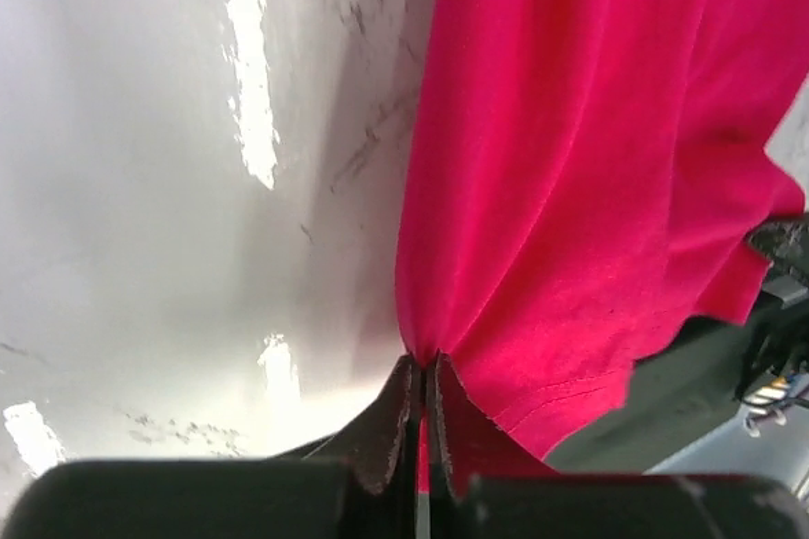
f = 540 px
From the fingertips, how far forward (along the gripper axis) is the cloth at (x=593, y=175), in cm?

6.0 centimetres

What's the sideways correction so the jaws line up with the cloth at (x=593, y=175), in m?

Right 0.055 metres

